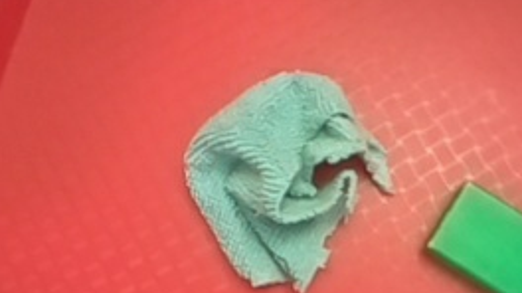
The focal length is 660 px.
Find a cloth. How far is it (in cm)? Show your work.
Position in the image: (287, 177)
Edges: (214, 233), (363, 129)
Apparent span = √((363 - 214)² + (233 - 129)²) = 182 px
True span ≈ 6.6 cm
Depth = focal length · true span / apparent span = 660 · 6.6 / 182 = 23.9 cm
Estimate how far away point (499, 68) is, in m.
0.26
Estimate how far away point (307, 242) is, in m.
0.24
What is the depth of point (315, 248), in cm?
23.8
